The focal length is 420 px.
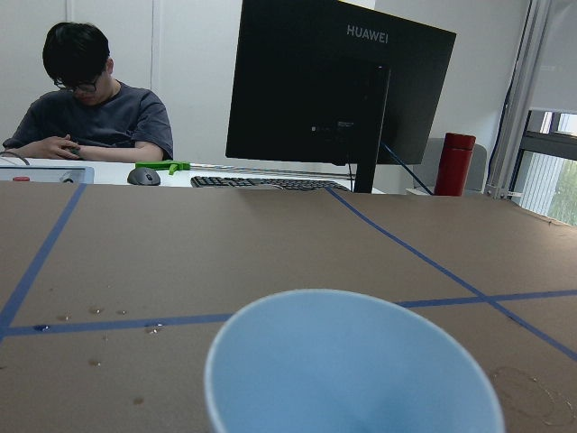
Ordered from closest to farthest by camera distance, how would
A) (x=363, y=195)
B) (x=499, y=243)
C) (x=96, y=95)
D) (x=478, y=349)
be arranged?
(x=478, y=349)
(x=499, y=243)
(x=363, y=195)
(x=96, y=95)

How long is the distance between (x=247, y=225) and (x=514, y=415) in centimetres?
36.1

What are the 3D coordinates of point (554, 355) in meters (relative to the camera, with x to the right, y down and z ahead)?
(0.205, 0.109, 0.320)

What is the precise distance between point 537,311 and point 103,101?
4.891 ft

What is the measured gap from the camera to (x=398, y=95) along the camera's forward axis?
0.940 metres

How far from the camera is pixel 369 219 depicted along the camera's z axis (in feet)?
2.041

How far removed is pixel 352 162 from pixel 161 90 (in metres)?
1.774

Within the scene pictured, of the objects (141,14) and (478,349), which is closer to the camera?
(478,349)

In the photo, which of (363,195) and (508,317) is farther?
(363,195)

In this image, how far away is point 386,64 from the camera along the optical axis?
89.2cm

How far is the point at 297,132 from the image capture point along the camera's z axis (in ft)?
2.786

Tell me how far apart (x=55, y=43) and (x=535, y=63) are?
4.410 feet

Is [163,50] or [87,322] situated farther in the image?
[163,50]

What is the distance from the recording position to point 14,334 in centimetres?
27.2

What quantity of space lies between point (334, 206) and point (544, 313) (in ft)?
1.131

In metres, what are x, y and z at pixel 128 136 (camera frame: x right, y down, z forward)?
(-0.572, -0.280, 1.484)

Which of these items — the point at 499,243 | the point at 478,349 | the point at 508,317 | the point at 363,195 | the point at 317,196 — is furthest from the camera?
the point at 363,195

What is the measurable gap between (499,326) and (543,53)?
26.06 inches

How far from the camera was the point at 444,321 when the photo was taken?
351 mm

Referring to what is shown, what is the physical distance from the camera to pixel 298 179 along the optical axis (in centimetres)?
125.3

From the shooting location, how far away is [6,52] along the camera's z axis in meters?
2.067

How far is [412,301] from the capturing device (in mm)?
381

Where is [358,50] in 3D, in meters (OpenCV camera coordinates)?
(0.142, -0.336, 0.846)
